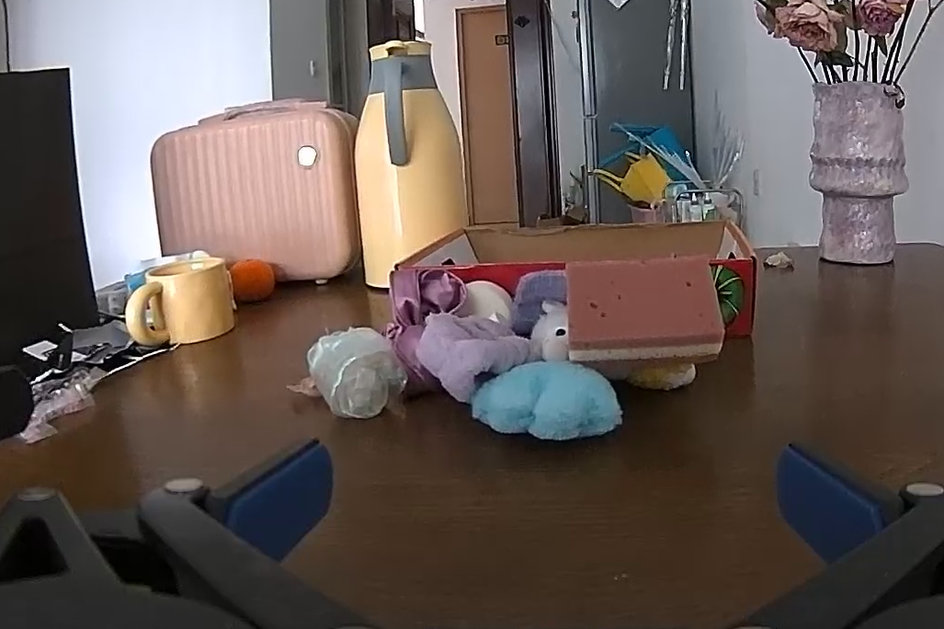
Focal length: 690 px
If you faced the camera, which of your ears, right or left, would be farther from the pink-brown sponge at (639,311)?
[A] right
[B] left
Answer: [A]
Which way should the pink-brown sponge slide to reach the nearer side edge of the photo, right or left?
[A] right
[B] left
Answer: [A]
